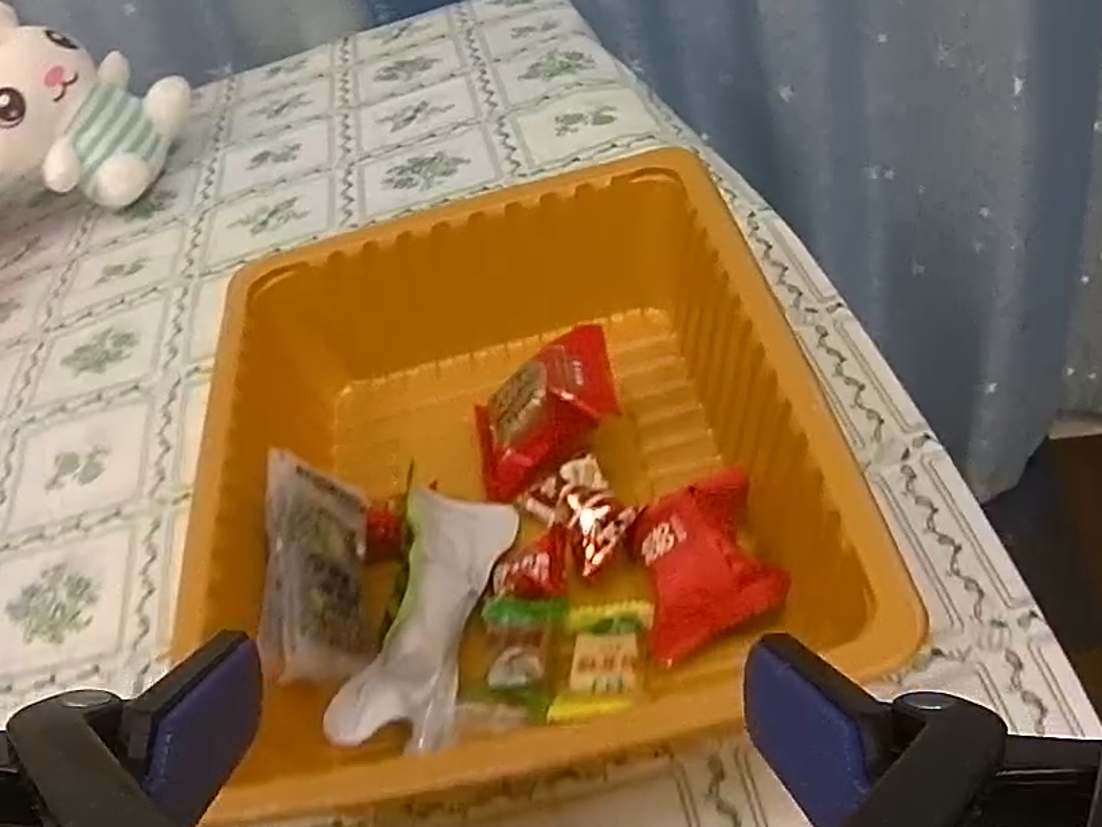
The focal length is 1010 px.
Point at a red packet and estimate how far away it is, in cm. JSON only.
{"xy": [546, 410], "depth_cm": 36.9}
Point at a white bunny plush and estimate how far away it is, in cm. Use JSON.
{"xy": [32, 108], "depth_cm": 60.9}
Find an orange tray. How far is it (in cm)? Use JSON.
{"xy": [360, 356], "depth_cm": 46.1}
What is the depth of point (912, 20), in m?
0.804
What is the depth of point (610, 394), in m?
0.373
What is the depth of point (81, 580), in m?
0.418
